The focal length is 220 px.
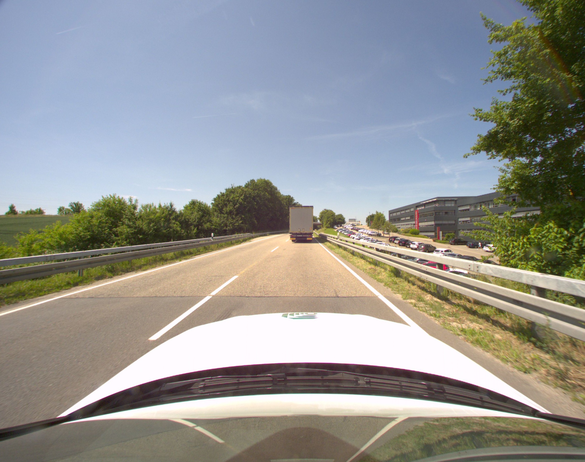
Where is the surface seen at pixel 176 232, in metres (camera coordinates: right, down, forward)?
(-15.31, 0.30, 27.84)

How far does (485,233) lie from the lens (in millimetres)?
9504

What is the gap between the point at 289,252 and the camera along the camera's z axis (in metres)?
14.9

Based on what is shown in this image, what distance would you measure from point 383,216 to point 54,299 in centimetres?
7741

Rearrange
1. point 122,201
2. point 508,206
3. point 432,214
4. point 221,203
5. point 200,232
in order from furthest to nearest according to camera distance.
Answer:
point 432,214 → point 221,203 → point 200,232 → point 122,201 → point 508,206

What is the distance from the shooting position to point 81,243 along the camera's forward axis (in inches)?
806

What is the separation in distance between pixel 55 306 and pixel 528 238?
11.8m

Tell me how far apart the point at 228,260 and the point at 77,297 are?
6.26 m

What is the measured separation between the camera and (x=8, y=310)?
4.61 m

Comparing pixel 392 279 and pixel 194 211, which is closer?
pixel 392 279

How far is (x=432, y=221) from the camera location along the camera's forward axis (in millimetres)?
74974

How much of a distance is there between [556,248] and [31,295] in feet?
44.0

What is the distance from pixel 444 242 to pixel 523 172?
192 ft

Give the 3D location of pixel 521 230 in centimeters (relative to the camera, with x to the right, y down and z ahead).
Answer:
(698, 2, 678)

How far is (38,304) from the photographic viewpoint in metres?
4.88

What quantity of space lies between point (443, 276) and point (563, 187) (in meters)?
7.08

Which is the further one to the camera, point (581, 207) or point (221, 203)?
point (221, 203)

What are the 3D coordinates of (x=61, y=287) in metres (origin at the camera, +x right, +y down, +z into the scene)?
(-6.81, 1.64, 6.33)

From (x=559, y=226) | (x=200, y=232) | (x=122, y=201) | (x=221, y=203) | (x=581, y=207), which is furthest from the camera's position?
(x=221, y=203)

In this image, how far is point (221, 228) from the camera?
40.5 metres

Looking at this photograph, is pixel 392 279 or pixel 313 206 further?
pixel 313 206

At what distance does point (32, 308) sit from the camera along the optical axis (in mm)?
4693

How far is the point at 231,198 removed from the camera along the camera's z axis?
1794 inches
